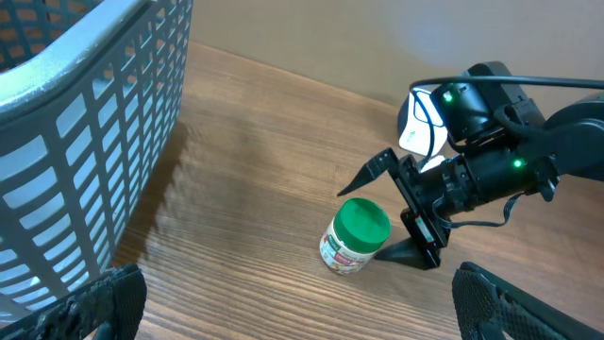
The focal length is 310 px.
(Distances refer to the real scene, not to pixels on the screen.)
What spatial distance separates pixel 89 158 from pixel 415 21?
64.8 cm

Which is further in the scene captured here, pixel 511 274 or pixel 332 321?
pixel 511 274

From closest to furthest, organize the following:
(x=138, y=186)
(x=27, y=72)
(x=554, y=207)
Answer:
1. (x=27, y=72)
2. (x=138, y=186)
3. (x=554, y=207)

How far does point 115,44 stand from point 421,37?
64.8cm

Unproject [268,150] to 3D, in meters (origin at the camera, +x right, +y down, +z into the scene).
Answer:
(-0.059, -0.035, 0.534)

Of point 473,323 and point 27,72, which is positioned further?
point 27,72

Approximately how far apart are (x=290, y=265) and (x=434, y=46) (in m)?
0.56

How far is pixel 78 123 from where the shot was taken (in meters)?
0.17

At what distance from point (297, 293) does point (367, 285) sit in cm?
9.8

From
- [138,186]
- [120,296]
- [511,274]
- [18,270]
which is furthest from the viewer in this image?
[511,274]

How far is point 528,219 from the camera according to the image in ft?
1.95

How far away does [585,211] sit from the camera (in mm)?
671

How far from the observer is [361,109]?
714 millimetres

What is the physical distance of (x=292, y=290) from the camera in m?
0.37

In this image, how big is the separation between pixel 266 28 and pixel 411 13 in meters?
0.31

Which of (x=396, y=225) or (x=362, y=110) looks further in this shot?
(x=362, y=110)

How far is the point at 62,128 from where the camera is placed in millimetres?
154

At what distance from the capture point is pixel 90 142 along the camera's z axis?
0.19 m

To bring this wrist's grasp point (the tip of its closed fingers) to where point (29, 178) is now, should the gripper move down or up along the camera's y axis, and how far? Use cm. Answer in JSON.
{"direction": "up", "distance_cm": 3.0}

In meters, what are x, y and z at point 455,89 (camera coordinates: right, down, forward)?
(0.148, -0.079, 0.295)

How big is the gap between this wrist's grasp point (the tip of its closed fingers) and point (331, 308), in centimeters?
30.9

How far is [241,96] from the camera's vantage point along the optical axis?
622mm

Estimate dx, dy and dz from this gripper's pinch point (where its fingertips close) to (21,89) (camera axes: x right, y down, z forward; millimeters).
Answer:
(-98, -62, 11)

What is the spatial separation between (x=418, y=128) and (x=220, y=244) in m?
0.44

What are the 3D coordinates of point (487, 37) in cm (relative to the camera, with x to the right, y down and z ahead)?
(38.5, -27.7, 63.1)

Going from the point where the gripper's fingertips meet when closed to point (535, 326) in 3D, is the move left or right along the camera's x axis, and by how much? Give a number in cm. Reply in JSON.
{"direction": "right", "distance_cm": 5.0}

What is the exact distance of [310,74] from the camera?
74.6 cm
